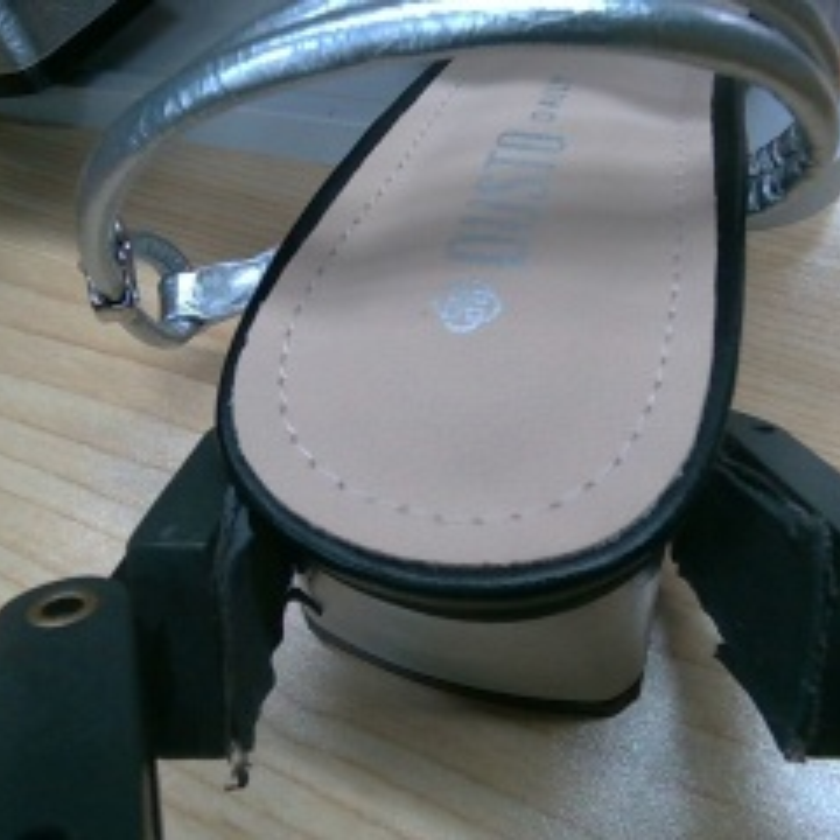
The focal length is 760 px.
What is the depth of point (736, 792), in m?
0.098
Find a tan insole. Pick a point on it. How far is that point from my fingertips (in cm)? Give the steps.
Where the fingertips would meet: pixel (481, 463), depth: about 11.2 cm
Tan insole: pixel (470, 376), depth: about 7.9 cm
Forward = object depth - fingertip depth = 7.9 - 11.2 = -3.3 cm
Right of the fingertips: about -0.4 cm
Down from the fingertips: about -1.1 cm
Straight-line distance = sqrt(forward^2 + right^2 + down^2) = sqrt((-3.3)^2 + (-0.4)^2 + (-1.1)^2) = 3.5 cm
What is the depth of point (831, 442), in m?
0.123
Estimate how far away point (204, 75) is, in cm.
7.5
